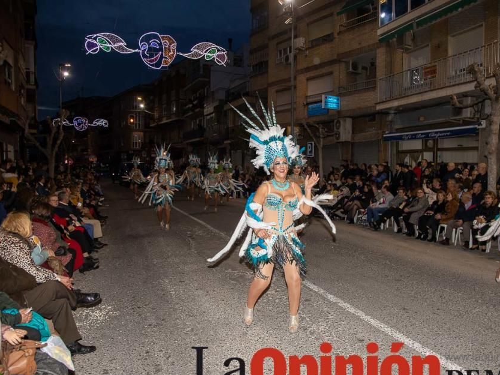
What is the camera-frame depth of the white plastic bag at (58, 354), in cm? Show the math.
Edges: (40, 347), (74, 370)
True size across the line of sight ≈ 32.4 cm
Apparent size = √((74 − 40)² + (370 − 347)²) = 41 px
Focal length ≈ 430 px
Depth = focal length × true size ÷ apparent size = 430 × 32.4 ÷ 41 = 339.8 cm
